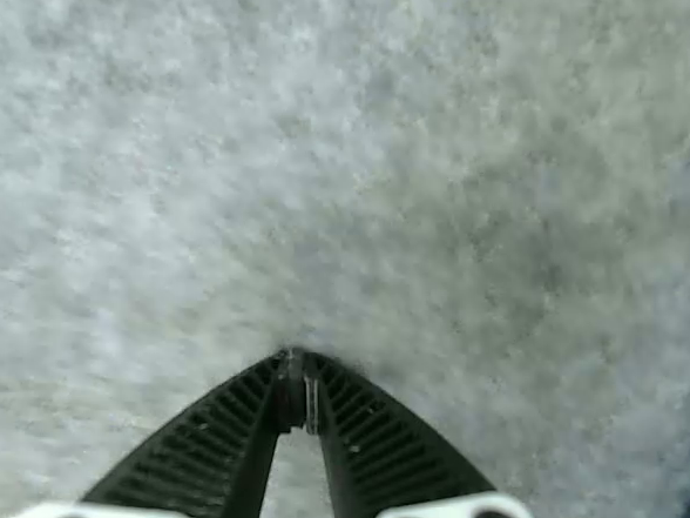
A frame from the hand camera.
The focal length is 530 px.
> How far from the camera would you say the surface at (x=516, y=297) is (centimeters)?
roughly 11.3 centimeters
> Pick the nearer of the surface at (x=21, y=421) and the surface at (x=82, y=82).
the surface at (x=82, y=82)
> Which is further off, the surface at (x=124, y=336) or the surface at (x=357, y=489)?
the surface at (x=124, y=336)
